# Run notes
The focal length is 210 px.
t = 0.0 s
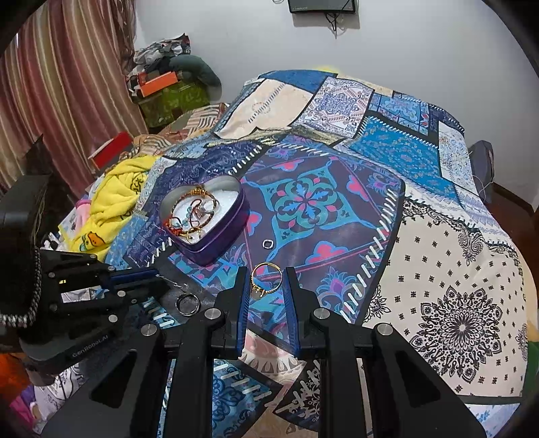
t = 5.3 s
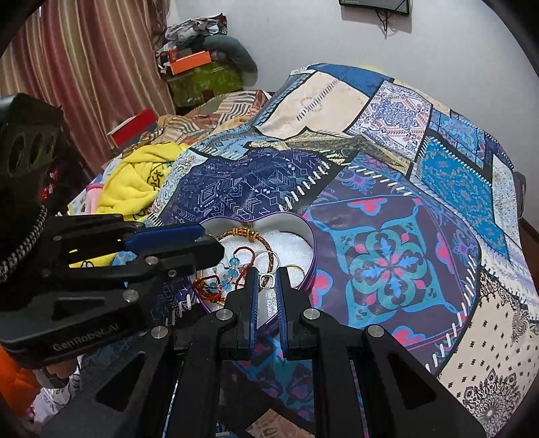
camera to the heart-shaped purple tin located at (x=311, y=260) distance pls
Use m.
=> approximately 0.136 m
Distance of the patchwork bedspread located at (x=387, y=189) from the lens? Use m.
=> approximately 0.185 m
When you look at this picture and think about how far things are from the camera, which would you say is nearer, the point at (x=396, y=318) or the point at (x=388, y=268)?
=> the point at (x=396, y=318)
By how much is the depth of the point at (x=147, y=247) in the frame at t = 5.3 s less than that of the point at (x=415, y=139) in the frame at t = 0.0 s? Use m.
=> 0.282 m
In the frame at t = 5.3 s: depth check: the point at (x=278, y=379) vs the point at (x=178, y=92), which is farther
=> the point at (x=178, y=92)
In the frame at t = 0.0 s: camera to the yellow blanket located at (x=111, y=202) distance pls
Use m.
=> approximately 0.411 m
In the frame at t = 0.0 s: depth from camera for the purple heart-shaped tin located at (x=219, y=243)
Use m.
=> approximately 0.195 m
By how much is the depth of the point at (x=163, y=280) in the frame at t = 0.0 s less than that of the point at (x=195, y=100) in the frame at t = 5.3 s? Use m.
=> 1.102 m
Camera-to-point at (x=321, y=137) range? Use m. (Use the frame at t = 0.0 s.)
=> approximately 0.339 m
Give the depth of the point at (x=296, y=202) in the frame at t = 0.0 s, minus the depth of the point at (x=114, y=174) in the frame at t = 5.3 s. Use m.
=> -0.166 m
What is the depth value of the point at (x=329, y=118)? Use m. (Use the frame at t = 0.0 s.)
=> approximately 0.472 m
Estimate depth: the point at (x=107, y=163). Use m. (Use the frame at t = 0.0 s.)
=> approximately 0.887 m
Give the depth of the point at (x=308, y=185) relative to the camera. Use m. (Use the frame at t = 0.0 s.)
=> approximately 0.231 m
